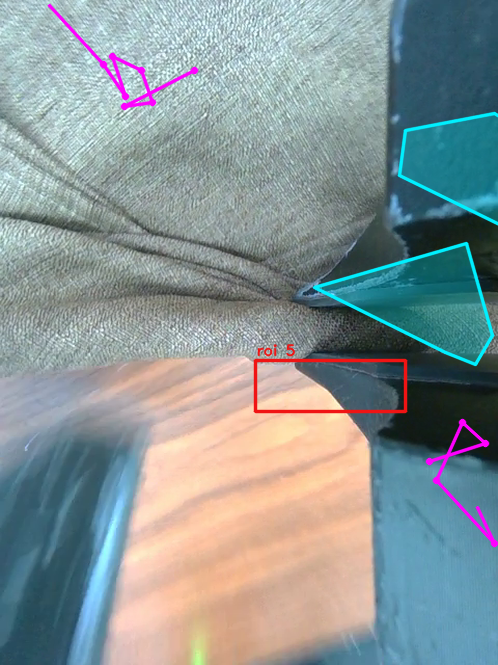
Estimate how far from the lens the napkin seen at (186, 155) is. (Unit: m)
0.140
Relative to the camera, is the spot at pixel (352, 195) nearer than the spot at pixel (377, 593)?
no
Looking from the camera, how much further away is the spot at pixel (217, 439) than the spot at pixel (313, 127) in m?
0.049
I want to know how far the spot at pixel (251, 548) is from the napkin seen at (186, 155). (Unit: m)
0.197
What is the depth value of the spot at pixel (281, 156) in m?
0.141
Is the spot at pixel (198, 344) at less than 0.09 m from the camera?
no
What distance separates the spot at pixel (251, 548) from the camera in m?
0.219
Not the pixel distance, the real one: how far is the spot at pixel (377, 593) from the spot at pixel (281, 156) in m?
0.133
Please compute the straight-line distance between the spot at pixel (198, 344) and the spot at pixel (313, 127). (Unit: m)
0.082
